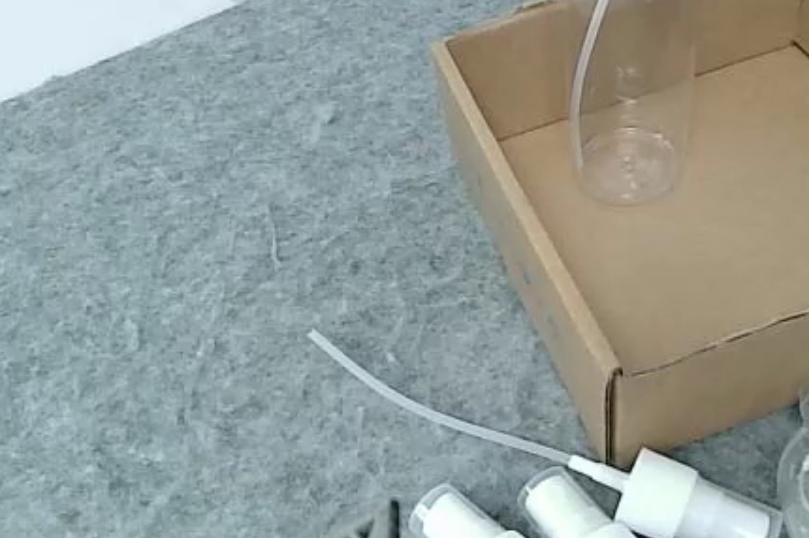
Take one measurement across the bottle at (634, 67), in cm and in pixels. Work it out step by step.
Physical size ≈ 4.6 cm
Endpoints: (576, 67), (693, 67)
Apparent size = 693 - 576 = 117 px
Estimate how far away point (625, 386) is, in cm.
22.4
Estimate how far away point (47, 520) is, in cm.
30.0
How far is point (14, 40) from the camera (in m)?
0.461
